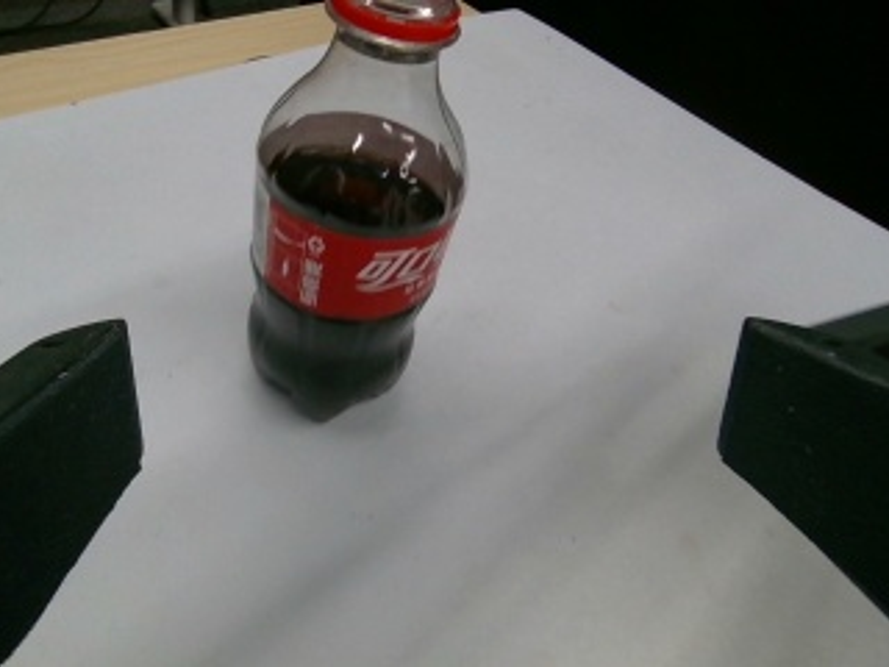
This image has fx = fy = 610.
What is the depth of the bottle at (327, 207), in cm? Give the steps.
Actual size ≈ 5.6 cm
Opposite edges: (256, 204), (456, 214)
Size in the image = √((456 − 256)² + (214 − 204)²) = 200 px
Distance from the camera = focal length × actual size ÷ size in the image = 610 × 5.6 ÷ 200 = 17.1 cm
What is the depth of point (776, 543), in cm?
23.8
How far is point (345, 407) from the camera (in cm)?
23.0
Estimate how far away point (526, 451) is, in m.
0.24
